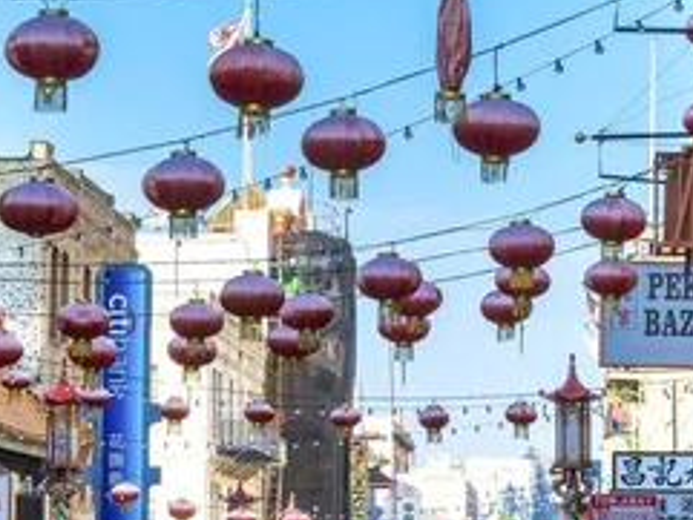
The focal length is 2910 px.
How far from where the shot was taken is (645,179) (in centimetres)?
2816

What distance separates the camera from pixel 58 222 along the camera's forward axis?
69.0 feet

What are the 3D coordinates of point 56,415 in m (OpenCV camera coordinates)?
(-4.76, 2.55, 47.50)

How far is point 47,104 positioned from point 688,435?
55.3 metres

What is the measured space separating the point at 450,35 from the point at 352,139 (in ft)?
5.99

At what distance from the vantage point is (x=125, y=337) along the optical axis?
205ft

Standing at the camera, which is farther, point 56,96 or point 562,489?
point 562,489

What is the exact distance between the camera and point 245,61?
18.7m

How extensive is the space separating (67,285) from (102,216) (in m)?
4.36

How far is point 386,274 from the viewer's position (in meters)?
23.9

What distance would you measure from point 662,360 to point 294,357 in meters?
7.25

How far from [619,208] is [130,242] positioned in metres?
46.9

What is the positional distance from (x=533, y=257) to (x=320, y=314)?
3.00 m

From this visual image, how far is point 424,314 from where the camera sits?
2624 cm

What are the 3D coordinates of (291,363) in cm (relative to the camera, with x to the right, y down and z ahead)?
(-54, 102, 2854)

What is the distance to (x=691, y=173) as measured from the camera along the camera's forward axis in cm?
2994

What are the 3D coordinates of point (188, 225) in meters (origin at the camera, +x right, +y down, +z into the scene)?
(-1.20, -0.26, 22.01)

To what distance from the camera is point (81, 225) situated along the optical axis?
209 ft

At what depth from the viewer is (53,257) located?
6261 cm
